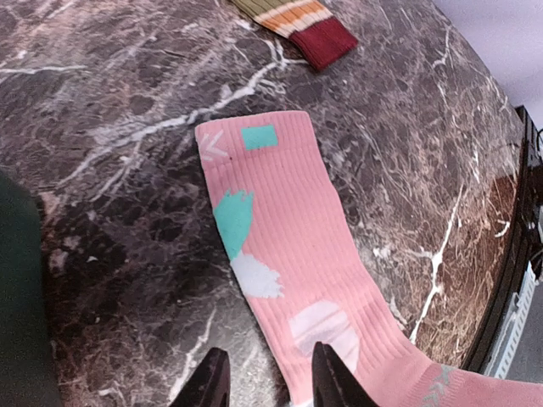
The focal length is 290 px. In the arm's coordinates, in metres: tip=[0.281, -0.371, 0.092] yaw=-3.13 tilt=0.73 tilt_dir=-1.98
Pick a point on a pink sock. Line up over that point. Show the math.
Pink sock: pixel (280, 220)
Where the gripper would land: (226, 324)
Error right in the picture ≈ 0.034 m
Error up in the picture ≈ 0.065 m
Picture right, in the arm's axes = (cos(yaw), sin(yaw)) = (cos(-3.13), sin(-3.13)) = (-1.000, -0.012)
Picture up, in the arm's axes = (-sin(yaw), cos(yaw)) = (0.012, -1.000)
Move = error right × picture right + error up × picture up = 0.034 × (-1.000, -0.012) + 0.065 × (0.012, -1.000) = (-0.033, -0.065) m
Target = tip + move = (0.281, -0.371) + (-0.033, -0.065) = (0.248, -0.436) m
Distance to move = √((-0.033)² + (-0.065)²) = 0.073 m
Lined up to begin with (within 0.02 m)? 0.073 ≥ 0.02, so no
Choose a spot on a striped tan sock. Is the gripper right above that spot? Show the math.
Striped tan sock: pixel (301, 21)
Where the gripper would land: (226, 324)
Error right in the picture ≈ 0.058 m
Error up in the picture ≈ 0.244 m
Picture right, in the arm's axes = (cos(yaw), sin(yaw)) = (cos(-3.13), sin(-3.13)) = (-1.000, -0.012)
Picture up, in the arm's axes = (-sin(yaw), cos(yaw)) = (0.012, -1.000)
Move = error right × picture right + error up × picture up = 0.058 × (-1.000, -0.012) + 0.244 × (0.012, -1.000) = (-0.055, -0.245) m
Target = tip + move = (0.281, -0.371) + (-0.055, -0.245) = (0.226, -0.616) m
Distance to move = √((-0.055)² + (-0.245)²) = 0.251 m
Lined up (within 0.02 m)? 0.251 ≥ 0.02, so no
